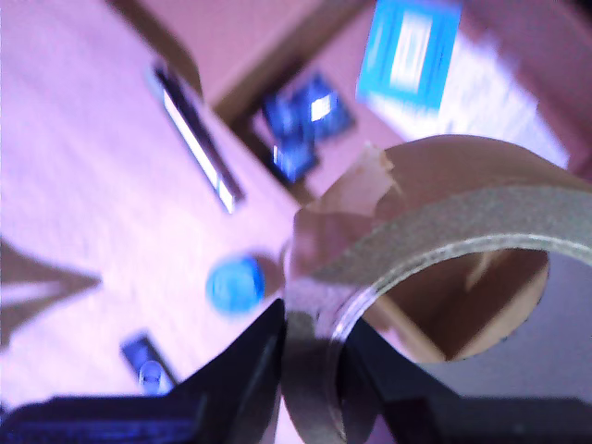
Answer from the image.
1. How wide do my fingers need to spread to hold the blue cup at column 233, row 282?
3.6 cm
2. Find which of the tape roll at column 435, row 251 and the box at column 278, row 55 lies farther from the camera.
the box
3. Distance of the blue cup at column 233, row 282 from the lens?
26.3 cm
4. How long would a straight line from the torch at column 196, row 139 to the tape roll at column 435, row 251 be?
23.8 cm
